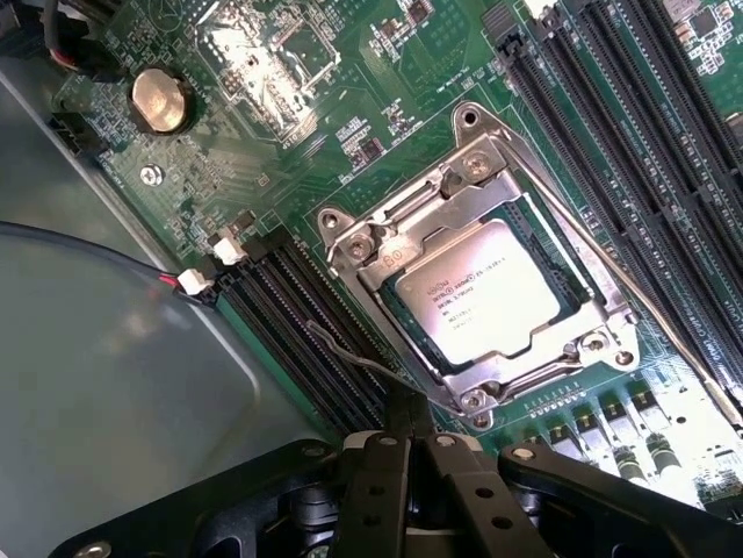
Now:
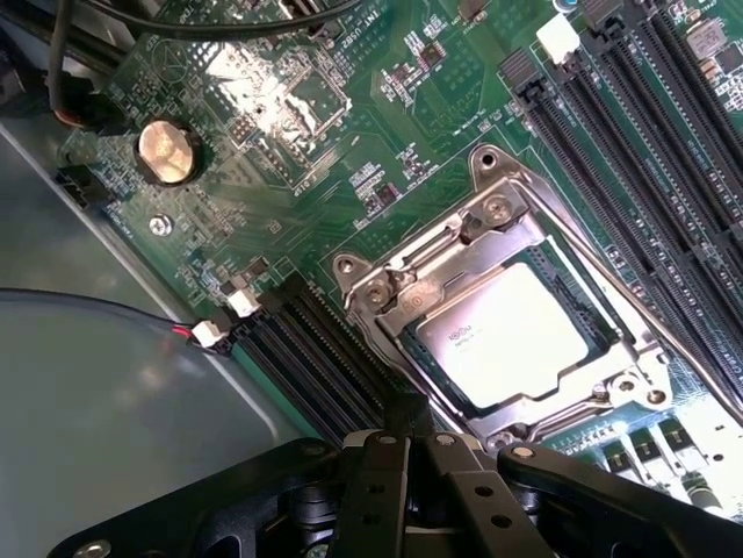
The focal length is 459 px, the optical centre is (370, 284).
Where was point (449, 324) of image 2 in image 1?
[427, 279]
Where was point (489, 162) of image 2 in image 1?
[471, 120]
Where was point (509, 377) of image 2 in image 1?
[484, 334]
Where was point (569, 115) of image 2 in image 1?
[549, 75]
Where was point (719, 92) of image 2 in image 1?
[692, 56]
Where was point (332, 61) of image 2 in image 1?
[323, 14]
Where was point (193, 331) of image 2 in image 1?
[179, 279]
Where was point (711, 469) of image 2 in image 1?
[673, 430]
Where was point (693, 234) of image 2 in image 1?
[664, 196]
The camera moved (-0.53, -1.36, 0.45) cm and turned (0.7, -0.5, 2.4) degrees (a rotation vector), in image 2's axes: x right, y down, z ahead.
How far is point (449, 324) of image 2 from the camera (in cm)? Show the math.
In image 1: (427, 279)
Lens distortion: small
Corrected for the turn = (427, 279) rotated by (-0.7, 0.5, -2.4) degrees = (431, 282)
Parallax in y = 282 - 324 = -42 px
Pixels from centre = 282 - 284 = -2 px
Depth = (focal length × move down - pixels from centre × move ahead) / parallax = (459 × (-1.36) - (-2) × 0.45) / (-42) = (-624.24 - (-0.9)) / (-42) = -623.34 / (-42) = 14.8 cm
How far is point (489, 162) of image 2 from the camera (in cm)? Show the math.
In image 1: (471, 120)
Lens distortion: small
Corrected for the turn = (471, 120) rotated by (-0.7, 0.5, -2.4) degrees = (468, 122)
Parallax in y = 122 - 162 = -40 px
Pixels from centre = 122 - 284 = -162 px
Depth = (focal length × move down - pixels from centre × move ahead) / parallax = (459 × (-1.36) - (-162) × 0.45) / (-40) = (-624.24 - (-72.9)) / (-40) = -551.34 / (-40) = 13.8 cm
